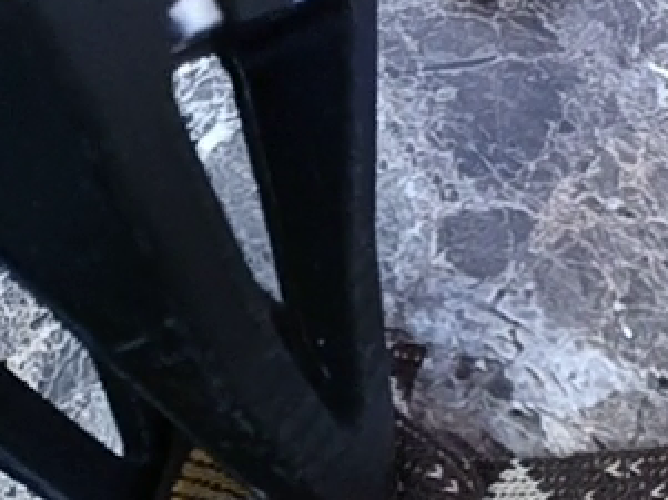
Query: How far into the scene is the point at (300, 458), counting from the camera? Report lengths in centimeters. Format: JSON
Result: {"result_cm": 7.3}
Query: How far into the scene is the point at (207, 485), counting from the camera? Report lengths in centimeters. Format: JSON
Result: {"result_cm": 8.6}
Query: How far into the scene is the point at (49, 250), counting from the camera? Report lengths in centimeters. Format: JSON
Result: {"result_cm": 5.2}
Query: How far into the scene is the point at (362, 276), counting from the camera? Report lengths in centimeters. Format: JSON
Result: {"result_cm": 8.7}
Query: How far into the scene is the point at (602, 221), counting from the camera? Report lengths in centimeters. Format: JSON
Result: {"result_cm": 12.7}
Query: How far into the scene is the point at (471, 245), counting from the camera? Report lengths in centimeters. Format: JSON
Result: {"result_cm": 13.5}
